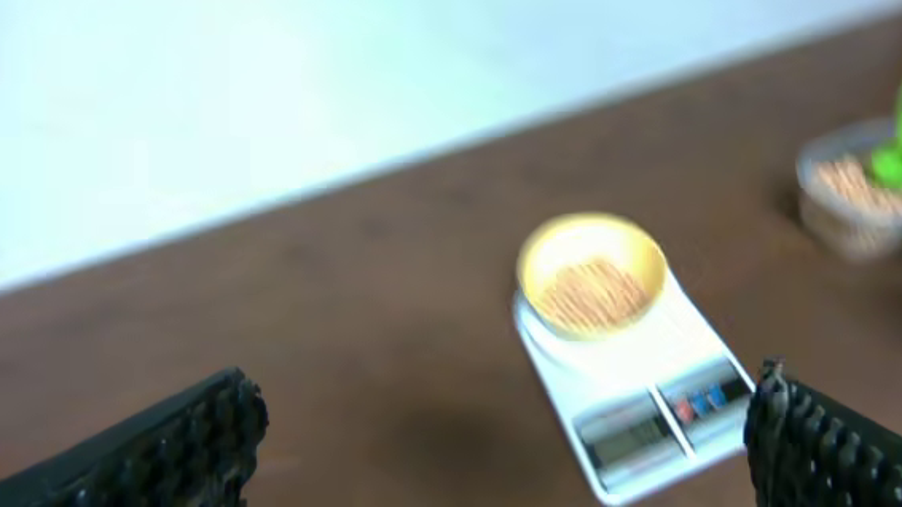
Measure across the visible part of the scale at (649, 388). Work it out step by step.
Physical size ~ 15.7 cm
Edges: (554, 407), (715, 332)
Size in pixels = sqrt((715 - 554)**2 + (407 - 332)**2) = 178 px
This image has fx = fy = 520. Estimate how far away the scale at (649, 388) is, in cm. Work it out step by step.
Distance from the camera = focal length * physical size / size in pixels = 520 * 15.7 / 178 = 45.9 cm
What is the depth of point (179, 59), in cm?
52.3
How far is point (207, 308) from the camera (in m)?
0.57
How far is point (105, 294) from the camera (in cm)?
60.6
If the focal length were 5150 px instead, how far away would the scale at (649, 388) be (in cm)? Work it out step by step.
Distance from the camera = focal length * physical size / size in pixels = 5150 * 15.7 / 178 = 454.2 cm
